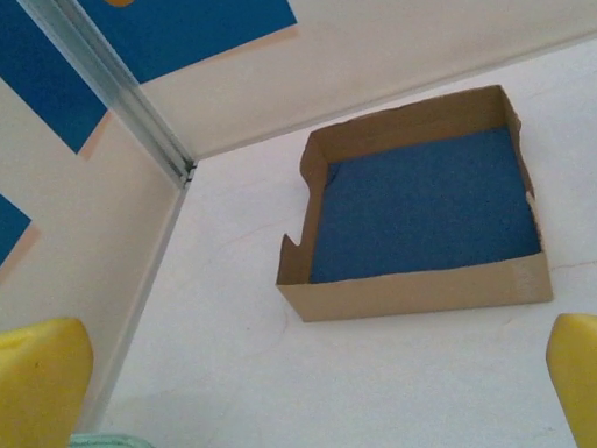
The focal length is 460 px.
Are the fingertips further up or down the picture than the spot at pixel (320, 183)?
Down

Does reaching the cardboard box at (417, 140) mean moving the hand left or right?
Right

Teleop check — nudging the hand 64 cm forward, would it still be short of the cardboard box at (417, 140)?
No

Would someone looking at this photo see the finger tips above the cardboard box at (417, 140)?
No

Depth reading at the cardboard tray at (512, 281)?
Approx. 31.9 cm

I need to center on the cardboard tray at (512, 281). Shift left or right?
Right

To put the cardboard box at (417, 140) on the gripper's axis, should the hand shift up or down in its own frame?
Down

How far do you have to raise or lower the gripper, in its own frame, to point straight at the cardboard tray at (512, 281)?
13.7 cm down

